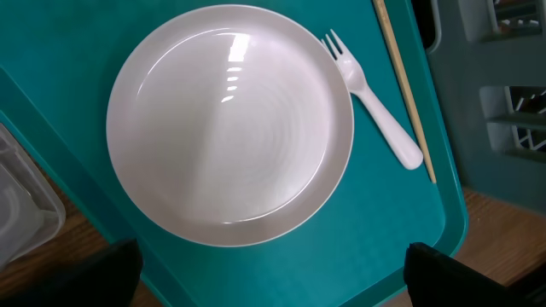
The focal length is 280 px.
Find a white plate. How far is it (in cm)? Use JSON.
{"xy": [230, 118], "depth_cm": 22.3}
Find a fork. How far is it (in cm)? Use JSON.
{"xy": [404, 147], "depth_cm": 26.1}
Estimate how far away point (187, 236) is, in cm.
22.4
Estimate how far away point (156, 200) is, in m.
0.22
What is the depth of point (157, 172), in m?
0.22
